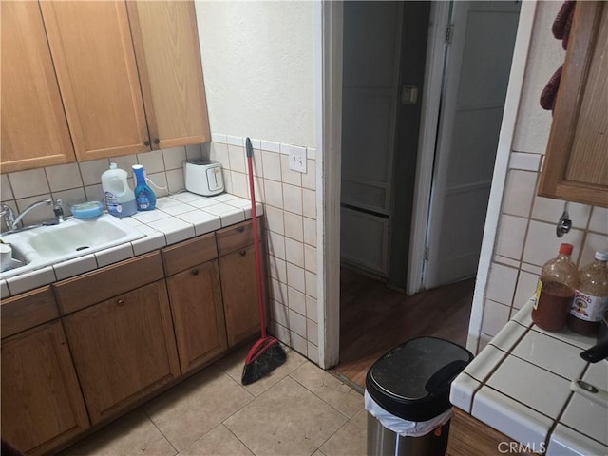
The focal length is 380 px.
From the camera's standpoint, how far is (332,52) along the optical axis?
1507 millimetres

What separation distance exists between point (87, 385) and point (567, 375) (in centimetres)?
168

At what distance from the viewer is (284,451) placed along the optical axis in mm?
1611

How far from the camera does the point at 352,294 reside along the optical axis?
273cm

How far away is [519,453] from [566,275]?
46 cm

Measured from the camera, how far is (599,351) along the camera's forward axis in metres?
0.84

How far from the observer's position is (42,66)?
60.0 inches

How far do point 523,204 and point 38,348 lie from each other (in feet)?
5.64

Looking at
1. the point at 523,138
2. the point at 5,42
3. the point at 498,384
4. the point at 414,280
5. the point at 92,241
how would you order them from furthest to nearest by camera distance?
the point at 414,280
the point at 92,241
the point at 5,42
the point at 523,138
the point at 498,384

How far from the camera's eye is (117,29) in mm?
1695

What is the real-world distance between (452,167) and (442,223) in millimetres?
374

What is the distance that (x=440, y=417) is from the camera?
4.07 ft

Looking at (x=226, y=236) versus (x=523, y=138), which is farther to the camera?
(x=226, y=236)

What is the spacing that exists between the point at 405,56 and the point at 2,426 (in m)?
2.58

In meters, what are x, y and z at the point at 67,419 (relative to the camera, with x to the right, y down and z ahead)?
(-0.96, 0.78, 1.56)

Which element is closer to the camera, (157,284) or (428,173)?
(157,284)

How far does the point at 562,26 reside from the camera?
2.72 feet

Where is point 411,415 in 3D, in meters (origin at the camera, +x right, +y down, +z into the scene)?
(0.34, 0.60, 1.21)

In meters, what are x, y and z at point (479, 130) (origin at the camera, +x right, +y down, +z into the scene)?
(1.13, -0.63, 2.46)

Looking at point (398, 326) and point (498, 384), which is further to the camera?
point (398, 326)

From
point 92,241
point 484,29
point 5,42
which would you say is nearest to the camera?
point 5,42

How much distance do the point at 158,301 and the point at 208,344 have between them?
416 millimetres

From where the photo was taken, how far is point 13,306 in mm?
1320
